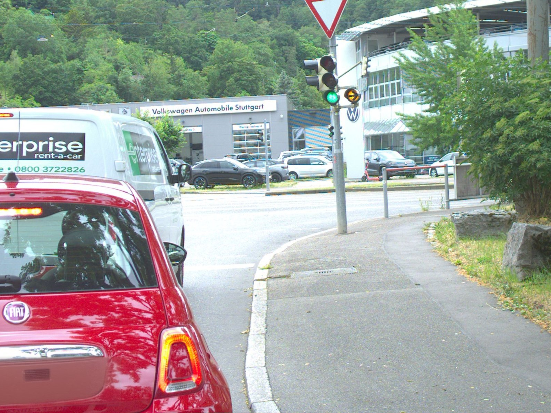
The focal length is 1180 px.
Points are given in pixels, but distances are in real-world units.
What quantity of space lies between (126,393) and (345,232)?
17.0 metres

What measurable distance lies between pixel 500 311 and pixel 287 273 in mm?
4366

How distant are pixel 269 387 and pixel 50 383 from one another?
3.80 meters

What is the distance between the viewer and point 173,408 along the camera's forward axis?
4179 mm

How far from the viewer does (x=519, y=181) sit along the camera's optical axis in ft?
60.0

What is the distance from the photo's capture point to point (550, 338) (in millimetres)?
8955

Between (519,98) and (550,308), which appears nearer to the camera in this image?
(550,308)

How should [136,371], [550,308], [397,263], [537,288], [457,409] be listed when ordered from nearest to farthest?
[136,371], [457,409], [550,308], [537,288], [397,263]

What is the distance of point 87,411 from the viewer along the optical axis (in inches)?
160

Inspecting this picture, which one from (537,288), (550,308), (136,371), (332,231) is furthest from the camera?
(332,231)

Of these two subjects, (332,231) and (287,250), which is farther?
(332,231)

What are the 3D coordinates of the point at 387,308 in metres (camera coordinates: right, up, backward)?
(1.01, -0.92, -10.68)

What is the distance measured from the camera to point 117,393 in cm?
410

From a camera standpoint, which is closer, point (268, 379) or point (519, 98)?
point (268, 379)

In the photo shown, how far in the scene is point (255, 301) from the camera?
12.7 metres

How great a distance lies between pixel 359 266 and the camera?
14255 millimetres

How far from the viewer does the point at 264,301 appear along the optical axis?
12.0 m

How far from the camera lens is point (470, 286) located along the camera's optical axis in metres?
11.8

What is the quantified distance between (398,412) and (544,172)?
11.6 m

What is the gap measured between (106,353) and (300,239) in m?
16.3

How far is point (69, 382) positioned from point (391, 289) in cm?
814

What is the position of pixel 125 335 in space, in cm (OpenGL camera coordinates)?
(-54, -46, -424)

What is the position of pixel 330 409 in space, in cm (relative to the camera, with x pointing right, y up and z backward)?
(33, -120, -705)
